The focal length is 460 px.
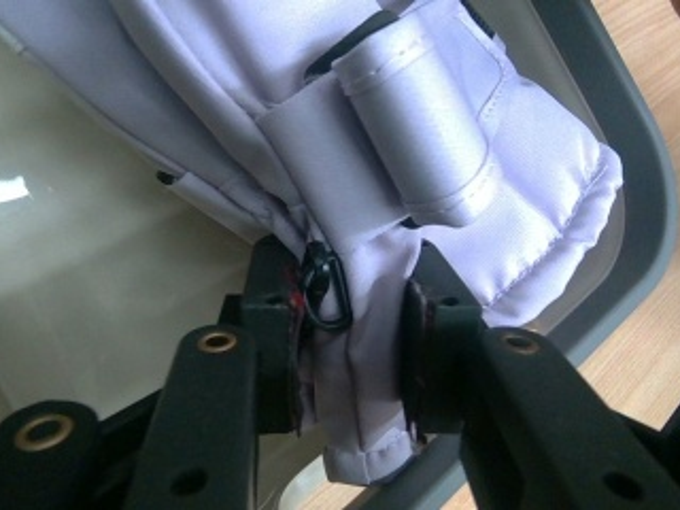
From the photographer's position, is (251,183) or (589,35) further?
(589,35)

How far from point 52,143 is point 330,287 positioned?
118 mm

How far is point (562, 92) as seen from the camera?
145 millimetres

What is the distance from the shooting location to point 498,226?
107 millimetres

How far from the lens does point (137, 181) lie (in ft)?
0.507

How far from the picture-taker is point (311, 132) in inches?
3.04

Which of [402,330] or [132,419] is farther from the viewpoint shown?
[402,330]

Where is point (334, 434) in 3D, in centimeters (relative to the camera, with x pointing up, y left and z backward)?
(-3.5, 0.1, -9.1)

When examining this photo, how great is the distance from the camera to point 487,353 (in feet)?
0.235

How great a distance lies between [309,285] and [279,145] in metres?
0.026

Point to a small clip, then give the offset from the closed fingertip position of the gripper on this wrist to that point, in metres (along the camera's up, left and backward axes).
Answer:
[330, 290], offset (0.001, 0.001, 0.028)

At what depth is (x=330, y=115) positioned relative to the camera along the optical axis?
0.251 feet

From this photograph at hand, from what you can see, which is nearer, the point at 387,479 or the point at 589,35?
the point at 387,479

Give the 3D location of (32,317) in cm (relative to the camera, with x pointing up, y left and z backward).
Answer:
(-1.9, 9.5, -13.4)

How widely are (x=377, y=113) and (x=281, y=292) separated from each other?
33 mm

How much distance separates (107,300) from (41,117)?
6.5cm

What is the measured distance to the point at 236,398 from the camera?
0.194 ft

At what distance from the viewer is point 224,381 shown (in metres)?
0.062
